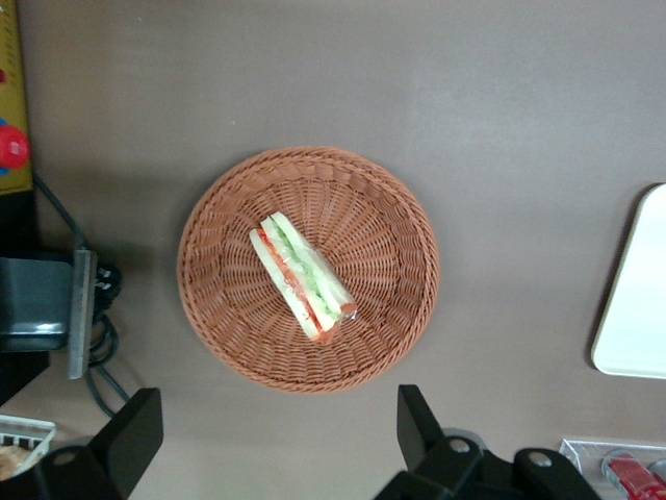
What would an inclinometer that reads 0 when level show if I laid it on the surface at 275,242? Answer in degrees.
45°
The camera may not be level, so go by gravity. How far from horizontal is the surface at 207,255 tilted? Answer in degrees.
60°
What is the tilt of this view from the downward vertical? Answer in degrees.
15°
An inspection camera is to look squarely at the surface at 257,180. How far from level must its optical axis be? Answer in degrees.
30°
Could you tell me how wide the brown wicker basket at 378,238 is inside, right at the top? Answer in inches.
10.8 inches
